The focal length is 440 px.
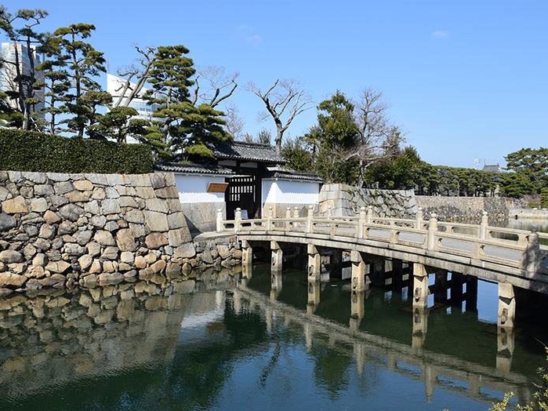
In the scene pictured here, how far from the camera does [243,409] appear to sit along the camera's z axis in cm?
838

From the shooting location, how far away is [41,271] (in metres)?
17.0

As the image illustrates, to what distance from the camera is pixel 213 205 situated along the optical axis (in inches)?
955

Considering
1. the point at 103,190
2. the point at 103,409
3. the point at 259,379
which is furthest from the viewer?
the point at 103,190

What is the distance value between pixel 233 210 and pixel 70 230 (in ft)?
35.6

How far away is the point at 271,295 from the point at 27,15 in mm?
17285

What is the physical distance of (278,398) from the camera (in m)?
8.87

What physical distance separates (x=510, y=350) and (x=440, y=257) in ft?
10.3

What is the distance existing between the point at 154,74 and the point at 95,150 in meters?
7.83

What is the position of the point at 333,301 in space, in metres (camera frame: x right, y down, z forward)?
(2.26, 3.63, 16.65)

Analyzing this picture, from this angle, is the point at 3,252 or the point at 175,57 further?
the point at 175,57

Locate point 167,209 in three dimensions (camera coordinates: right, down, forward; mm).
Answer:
(-4980, 208, 20806)

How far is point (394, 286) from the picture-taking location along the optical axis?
1819 centimetres

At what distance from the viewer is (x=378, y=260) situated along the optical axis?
1881 centimetres

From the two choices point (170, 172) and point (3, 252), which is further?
point (170, 172)

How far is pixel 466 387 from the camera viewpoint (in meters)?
9.31

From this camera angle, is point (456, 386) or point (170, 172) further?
point (170, 172)

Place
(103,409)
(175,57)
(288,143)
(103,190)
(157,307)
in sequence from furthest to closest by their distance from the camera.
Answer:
(288,143)
(175,57)
(103,190)
(157,307)
(103,409)

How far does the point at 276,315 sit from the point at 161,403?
670 cm

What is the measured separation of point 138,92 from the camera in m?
27.5

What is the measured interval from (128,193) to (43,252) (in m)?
4.32

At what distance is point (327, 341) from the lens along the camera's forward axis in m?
12.4

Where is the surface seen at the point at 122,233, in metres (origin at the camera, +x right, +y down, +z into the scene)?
(-6.53, 1.21, 19.22)
